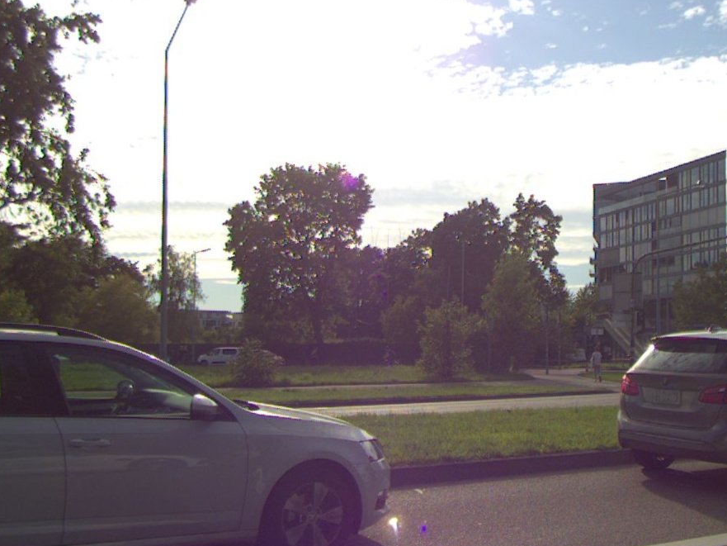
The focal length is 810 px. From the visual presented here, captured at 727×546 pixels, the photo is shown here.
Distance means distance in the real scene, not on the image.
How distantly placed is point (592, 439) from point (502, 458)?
1484mm

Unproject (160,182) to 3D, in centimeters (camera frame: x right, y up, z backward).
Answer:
(-561, 237, -2297)

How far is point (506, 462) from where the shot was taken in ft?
28.6

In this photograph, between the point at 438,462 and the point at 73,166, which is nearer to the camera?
the point at 438,462

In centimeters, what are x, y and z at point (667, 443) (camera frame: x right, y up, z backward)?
(306, -165, -801)

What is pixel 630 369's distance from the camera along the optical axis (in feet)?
27.9

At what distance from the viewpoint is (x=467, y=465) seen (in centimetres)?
846

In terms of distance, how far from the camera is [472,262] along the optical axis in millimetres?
76418

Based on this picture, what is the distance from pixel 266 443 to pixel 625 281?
31.2 meters

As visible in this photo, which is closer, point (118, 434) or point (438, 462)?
point (118, 434)

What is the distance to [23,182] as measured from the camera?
22223mm

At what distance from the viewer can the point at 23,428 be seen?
4.38 m

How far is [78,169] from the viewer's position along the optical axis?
2096 cm

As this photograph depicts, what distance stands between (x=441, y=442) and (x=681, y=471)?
8.53 feet

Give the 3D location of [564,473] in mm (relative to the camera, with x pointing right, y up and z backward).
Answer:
(2113, -2016, -8343)

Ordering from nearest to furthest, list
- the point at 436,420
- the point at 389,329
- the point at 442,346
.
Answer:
the point at 436,420 → the point at 442,346 → the point at 389,329

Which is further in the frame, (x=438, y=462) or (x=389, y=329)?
(x=389, y=329)

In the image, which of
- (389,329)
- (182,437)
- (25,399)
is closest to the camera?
(25,399)

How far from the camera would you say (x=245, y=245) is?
3133 inches

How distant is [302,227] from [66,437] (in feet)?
245

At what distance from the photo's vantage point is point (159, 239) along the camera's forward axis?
74.6 feet

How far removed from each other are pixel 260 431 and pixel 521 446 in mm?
4766

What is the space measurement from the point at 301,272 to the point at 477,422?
224 ft
